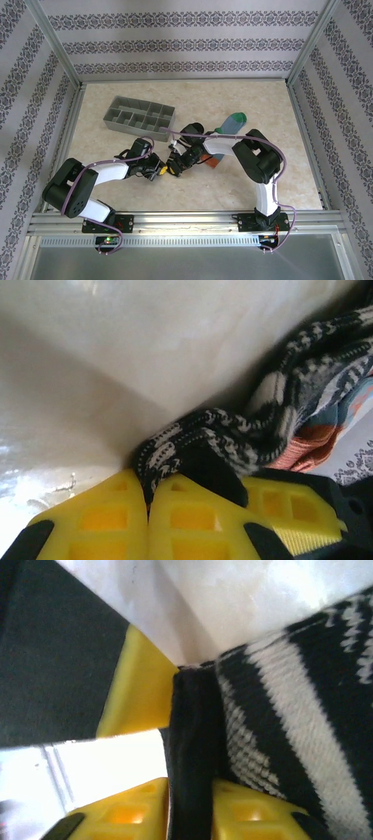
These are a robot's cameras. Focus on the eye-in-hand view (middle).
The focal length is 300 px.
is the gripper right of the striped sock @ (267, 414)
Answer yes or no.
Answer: No
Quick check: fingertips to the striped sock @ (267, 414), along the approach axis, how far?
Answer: Roughly 1.8cm ahead of the tips.
